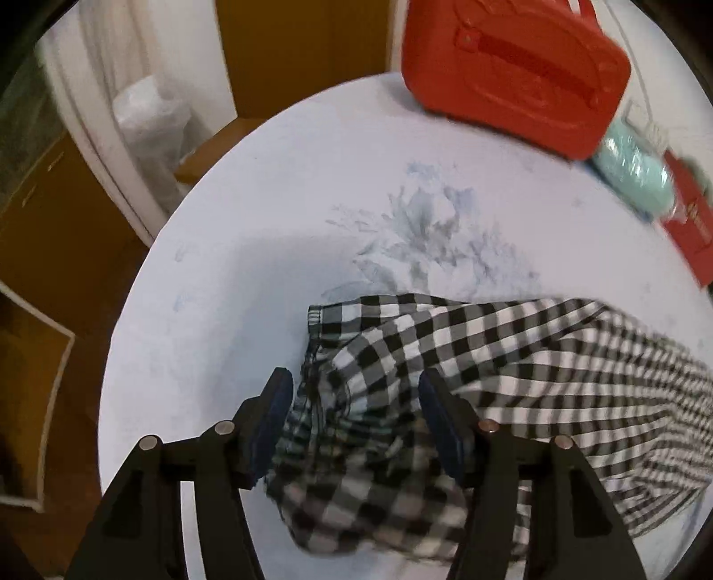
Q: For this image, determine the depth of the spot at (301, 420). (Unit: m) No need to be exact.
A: 0.14m from the camera.
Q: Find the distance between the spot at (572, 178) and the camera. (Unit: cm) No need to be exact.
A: That's 25cm.
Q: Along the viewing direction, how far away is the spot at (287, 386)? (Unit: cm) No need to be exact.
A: Estimated at 11cm.
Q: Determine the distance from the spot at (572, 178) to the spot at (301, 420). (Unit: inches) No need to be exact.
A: 16in
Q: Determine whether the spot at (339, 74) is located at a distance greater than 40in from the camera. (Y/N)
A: N
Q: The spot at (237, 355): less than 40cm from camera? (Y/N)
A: Y
